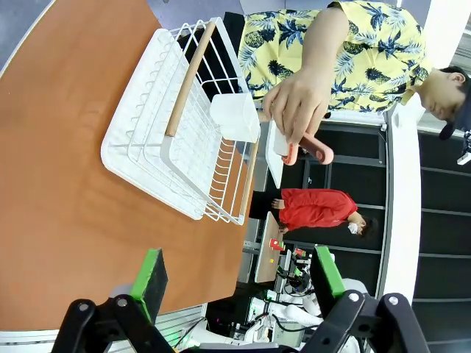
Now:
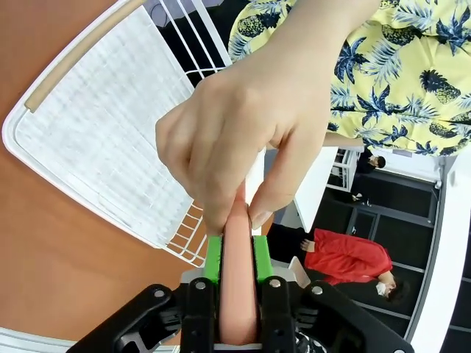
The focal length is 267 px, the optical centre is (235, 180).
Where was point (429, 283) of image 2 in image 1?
[391, 218]
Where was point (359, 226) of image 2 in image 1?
[314, 176]
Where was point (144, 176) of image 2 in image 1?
[185, 167]
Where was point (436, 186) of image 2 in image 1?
[382, 129]
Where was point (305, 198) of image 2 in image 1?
[274, 160]
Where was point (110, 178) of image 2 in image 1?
[167, 173]
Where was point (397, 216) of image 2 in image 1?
[349, 161]
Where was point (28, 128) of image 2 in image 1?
[117, 148]
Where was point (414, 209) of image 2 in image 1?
[364, 153]
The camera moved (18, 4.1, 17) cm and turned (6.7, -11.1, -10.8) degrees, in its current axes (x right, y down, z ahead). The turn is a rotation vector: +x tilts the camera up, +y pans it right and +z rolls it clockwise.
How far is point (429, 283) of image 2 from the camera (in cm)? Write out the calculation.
Same point in image 1: (391, 218)
Lens distortion: too large to triangulate
Depth by eye ≈ 323.2 cm
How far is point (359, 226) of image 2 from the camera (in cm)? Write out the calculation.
Same point in image 1: (314, 176)
Lens distortion: too large to triangulate
Depth by eye ≈ 475.3 cm
